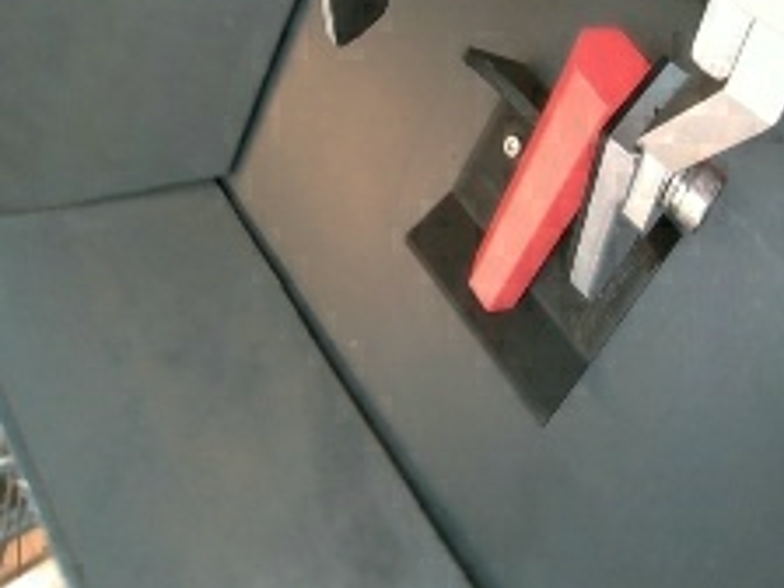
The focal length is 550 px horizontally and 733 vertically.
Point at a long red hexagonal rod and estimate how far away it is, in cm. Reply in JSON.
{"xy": [603, 71], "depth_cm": 20.4}
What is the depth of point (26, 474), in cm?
39.2
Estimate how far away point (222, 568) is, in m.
0.373
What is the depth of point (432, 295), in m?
0.383
